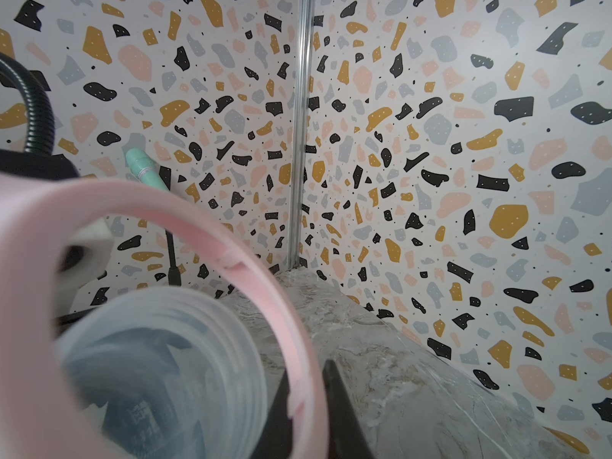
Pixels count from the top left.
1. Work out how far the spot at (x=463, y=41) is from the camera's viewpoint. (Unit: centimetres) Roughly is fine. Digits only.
48
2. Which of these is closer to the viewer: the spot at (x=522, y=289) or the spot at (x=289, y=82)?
spot at (x=522, y=289)
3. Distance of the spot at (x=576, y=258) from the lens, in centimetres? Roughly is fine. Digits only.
42
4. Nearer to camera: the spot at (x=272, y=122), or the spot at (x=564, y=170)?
spot at (x=564, y=170)
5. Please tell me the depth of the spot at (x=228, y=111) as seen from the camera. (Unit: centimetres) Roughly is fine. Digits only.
67
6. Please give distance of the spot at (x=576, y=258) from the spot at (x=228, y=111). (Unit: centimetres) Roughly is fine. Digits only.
78
